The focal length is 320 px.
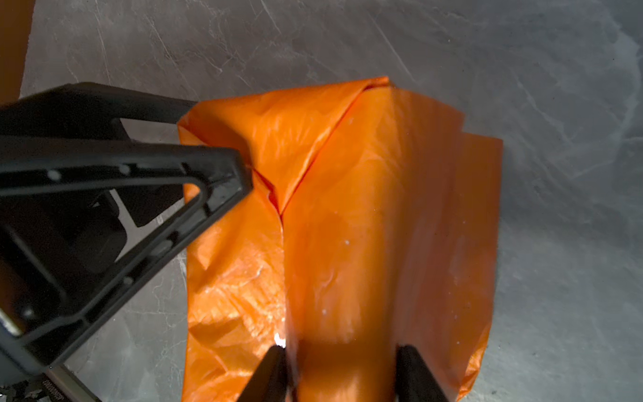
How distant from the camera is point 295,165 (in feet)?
0.292

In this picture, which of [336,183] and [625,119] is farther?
[625,119]

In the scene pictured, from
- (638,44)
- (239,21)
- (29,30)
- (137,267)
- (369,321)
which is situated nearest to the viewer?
(369,321)

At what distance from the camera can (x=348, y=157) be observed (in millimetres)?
79

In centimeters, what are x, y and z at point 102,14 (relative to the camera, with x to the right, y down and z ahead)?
(-27.3, -22.0, 40.2)

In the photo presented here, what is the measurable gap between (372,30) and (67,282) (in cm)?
21.4

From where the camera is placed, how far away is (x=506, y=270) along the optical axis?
17.7 centimetres

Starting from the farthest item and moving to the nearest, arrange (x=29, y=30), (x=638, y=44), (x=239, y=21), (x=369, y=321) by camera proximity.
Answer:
1. (x=29, y=30)
2. (x=239, y=21)
3. (x=638, y=44)
4. (x=369, y=321)

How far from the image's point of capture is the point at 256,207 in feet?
0.350

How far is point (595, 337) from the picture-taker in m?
0.157

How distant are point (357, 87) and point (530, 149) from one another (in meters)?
0.143

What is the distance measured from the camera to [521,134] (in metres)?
0.173

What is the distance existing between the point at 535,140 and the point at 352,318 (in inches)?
6.22

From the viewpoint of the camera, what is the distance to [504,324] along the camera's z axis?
0.178 m

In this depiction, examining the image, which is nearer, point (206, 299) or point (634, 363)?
point (206, 299)

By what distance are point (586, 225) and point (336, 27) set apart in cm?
20.2

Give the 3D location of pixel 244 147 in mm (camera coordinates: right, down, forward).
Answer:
(-25, -17, 105)

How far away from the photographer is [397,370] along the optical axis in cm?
8.9

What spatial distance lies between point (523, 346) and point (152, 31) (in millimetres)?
426

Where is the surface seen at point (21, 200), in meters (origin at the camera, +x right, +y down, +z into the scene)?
(-0.083, -0.001, 0.094)

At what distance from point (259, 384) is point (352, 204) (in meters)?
0.046

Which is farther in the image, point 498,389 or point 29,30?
point 29,30

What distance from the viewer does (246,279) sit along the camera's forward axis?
0.362 ft
